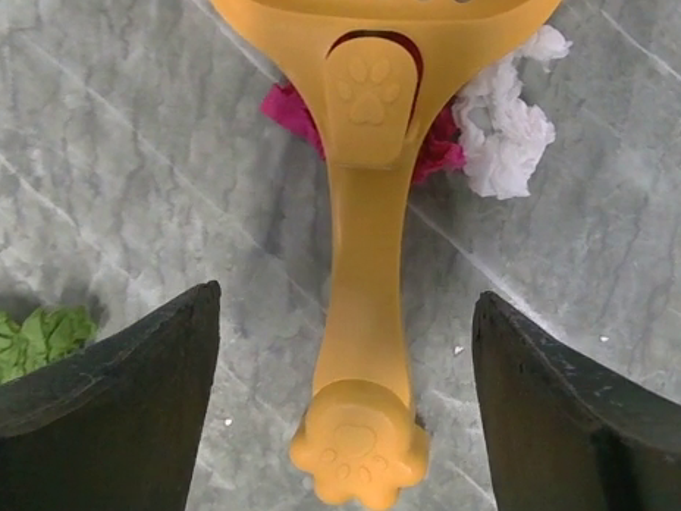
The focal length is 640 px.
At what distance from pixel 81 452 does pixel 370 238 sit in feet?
0.31

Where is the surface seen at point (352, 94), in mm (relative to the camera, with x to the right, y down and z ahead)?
(3, -35, 135)

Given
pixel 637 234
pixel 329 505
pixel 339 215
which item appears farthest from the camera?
pixel 329 505

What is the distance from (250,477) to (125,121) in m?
0.12

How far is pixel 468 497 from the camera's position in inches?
8.01

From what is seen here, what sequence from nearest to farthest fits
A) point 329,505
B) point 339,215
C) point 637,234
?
point 339,215
point 637,234
point 329,505

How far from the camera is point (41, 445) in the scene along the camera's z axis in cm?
7.4

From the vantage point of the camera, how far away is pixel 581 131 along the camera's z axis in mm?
176

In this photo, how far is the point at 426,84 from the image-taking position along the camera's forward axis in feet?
0.49

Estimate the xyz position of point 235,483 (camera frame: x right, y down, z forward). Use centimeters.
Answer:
(-3.3, 7.3, 20.8)

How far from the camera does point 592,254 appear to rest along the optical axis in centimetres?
18.4

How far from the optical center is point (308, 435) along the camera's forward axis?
18.5 centimetres

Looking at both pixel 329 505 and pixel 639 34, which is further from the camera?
pixel 329 505

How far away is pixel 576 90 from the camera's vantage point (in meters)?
0.17

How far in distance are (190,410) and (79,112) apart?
101 mm

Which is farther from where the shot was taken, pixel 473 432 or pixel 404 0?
pixel 473 432

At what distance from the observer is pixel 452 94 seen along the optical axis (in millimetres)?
161

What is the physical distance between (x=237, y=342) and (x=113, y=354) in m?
0.09

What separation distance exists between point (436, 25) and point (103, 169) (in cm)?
10.5

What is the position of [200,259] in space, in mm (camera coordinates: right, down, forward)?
(-42, 1, 192)

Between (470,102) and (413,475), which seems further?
(413,475)

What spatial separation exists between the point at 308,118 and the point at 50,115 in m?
0.08

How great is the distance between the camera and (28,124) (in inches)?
7.35
